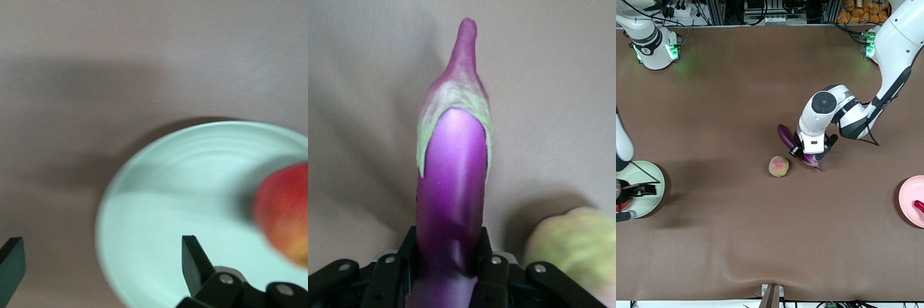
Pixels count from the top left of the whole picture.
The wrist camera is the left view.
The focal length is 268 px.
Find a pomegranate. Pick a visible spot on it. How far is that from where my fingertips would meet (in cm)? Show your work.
Where the fingertips would meet: at (103, 240), depth ≈ 16.4 cm
Pomegranate: at (302, 212), depth ≈ 18.4 cm
Forward = object depth - fingertip depth = 18.4 - 16.4 = 2.0 cm
Right of the fingertips ≈ 13.7 cm
Down from the fingertips ≈ -1.2 cm
Total distance = sqrt(forward^2 + right^2 + down^2) = sqrt(2.0^2 + 13.7^2 + (-1.2)^2) = 13.9 cm
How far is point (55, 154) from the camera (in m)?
0.27
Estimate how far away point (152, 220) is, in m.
0.26
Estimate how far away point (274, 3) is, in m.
0.21
